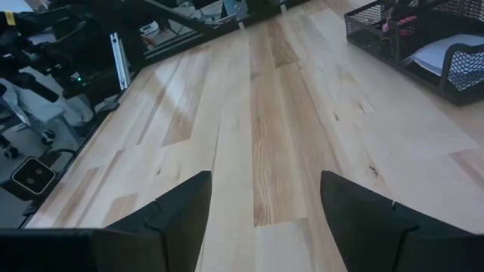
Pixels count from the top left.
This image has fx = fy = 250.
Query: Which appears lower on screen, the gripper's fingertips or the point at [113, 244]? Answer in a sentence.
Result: In the camera image, the point at [113, 244] appears lower than the gripper's fingertips.
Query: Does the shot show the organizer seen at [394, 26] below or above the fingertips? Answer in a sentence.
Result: The organizer seen at [394, 26] appears above the fingertips in the shot.
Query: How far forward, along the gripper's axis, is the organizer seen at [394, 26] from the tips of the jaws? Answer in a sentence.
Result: The forward distance from the fingertips along the approach axis to the organizer seen at [394, 26] is 18.6 centimetres.
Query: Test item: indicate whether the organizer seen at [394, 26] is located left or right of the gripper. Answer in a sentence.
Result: The lateral correction needed for the organizer seen at [394, 26] is to the right.
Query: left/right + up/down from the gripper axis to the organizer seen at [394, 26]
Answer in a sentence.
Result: In the end effector's frame, pointing the fingers straight at the organizer seen at [394, 26] calls for a shift of 14.9 centimetres right and 7.5 centimetres up.
